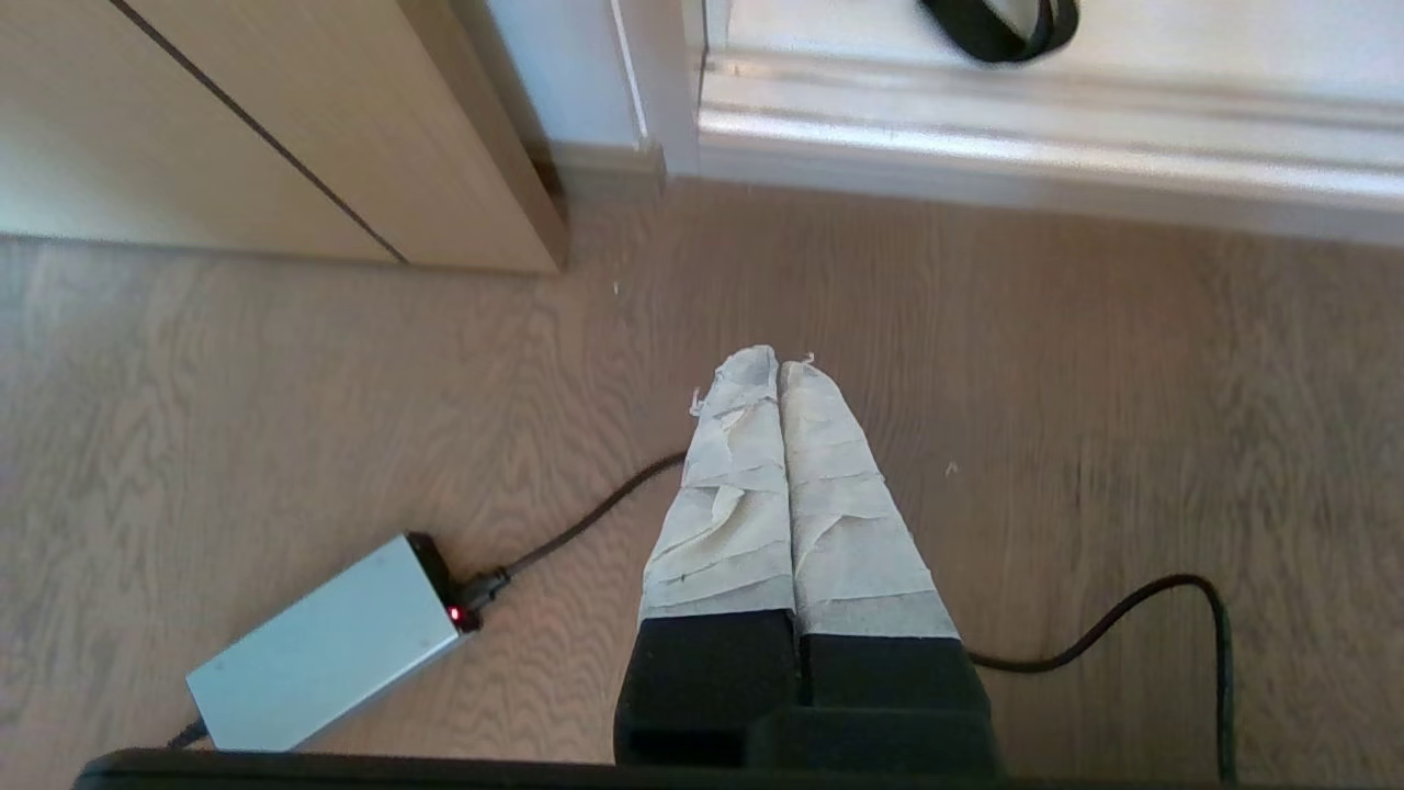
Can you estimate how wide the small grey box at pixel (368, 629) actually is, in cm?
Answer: 10.5 centimeters
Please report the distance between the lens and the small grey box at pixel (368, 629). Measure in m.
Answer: 0.610 meters
